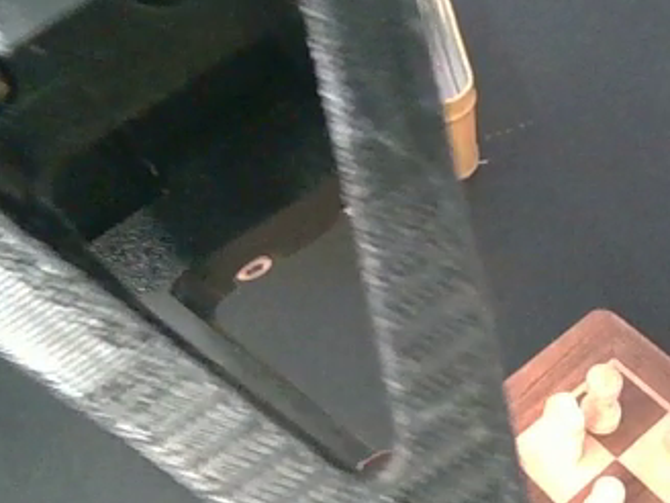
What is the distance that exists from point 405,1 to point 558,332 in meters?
0.325

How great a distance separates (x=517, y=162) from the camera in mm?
447

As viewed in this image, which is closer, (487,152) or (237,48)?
(237,48)

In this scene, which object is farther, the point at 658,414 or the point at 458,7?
the point at 458,7

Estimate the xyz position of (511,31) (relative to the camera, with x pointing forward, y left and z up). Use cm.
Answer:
(52.2, -11.6, 14.3)

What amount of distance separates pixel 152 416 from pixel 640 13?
523mm

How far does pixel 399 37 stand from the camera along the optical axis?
6.8 centimetres

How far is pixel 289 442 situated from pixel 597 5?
0.523 metres

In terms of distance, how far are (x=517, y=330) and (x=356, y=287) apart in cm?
8.6

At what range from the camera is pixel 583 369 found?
1.081 ft

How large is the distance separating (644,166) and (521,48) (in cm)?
12.7

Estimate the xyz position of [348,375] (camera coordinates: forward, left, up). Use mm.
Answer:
(377, -7, -59)

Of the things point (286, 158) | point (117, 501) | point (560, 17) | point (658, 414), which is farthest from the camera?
point (560, 17)

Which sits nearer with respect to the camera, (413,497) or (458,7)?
(413,497)

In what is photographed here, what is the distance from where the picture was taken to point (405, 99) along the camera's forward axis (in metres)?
0.068

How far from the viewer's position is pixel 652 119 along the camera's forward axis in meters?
0.450

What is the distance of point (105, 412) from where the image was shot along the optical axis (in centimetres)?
6.6

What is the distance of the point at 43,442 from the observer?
38.4cm

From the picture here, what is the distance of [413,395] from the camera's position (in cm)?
6.6

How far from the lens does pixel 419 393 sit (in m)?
0.066

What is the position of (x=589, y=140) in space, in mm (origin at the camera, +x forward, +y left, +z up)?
(448, -145, 63)

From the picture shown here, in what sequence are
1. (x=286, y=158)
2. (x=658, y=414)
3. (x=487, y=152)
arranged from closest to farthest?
(x=286, y=158)
(x=658, y=414)
(x=487, y=152)

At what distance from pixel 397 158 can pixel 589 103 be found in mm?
433
